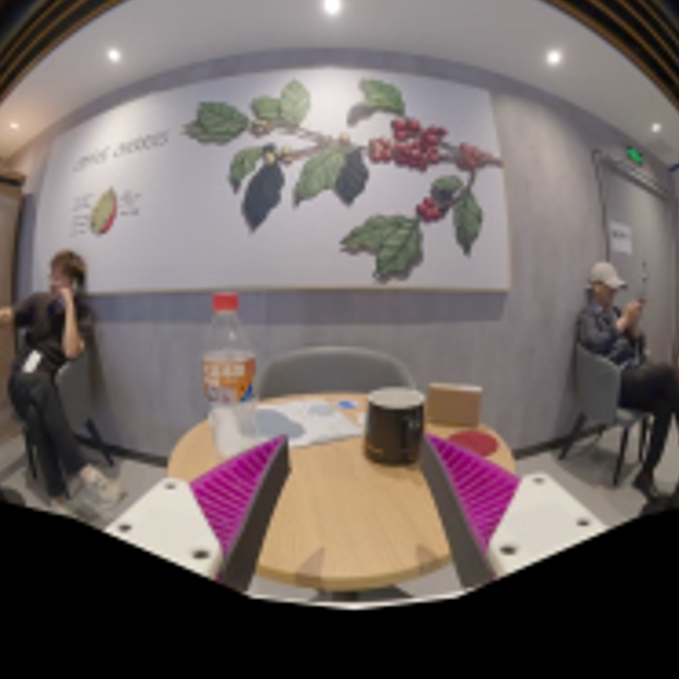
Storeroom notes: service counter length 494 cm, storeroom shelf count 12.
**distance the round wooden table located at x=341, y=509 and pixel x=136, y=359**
Approx. 1.61 metres

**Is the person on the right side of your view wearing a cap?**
Yes, a light-coloured cap.

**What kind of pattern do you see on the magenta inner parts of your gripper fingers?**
Parallel ridges or stripes.

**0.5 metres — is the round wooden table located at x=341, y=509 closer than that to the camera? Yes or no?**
Yes

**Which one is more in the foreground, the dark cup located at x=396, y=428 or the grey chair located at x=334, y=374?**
The dark cup

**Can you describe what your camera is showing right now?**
My gripper is reaching over a round wooden table holding a plastic bottle, a dark mug and a small box, with two seated people and a large plant picture on the wall behind.

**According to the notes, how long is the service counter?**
The service counter is 494 cm long.

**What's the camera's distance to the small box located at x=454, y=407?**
Approx. 0.57 metres

